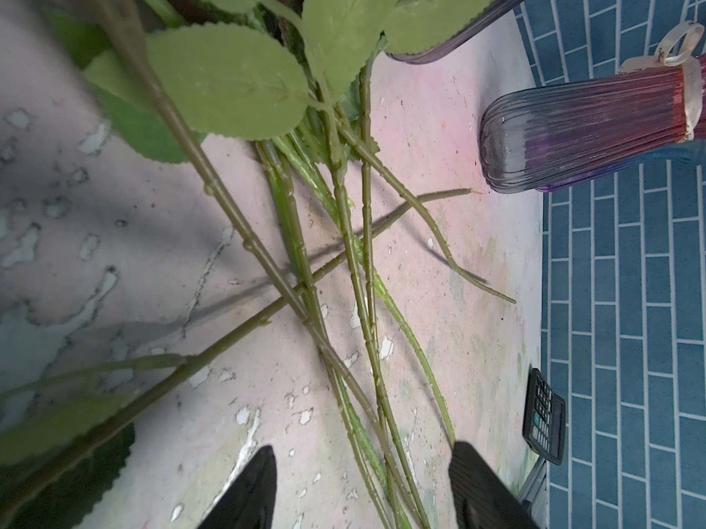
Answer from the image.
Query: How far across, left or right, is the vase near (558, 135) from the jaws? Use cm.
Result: That's 20.0 centimeters right.
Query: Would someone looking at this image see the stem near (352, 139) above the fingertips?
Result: Yes.
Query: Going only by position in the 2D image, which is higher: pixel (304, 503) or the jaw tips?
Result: In the 2D image, the jaw tips appear higher than pixel (304, 503).
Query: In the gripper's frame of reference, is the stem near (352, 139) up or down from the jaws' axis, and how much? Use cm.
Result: It's 7.8 centimeters up in the gripper's frame.
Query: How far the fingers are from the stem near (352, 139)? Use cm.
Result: Roughly 11.0 centimeters.
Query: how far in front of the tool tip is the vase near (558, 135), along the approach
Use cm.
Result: Roughly 27.4 centimeters ahead of the tips.
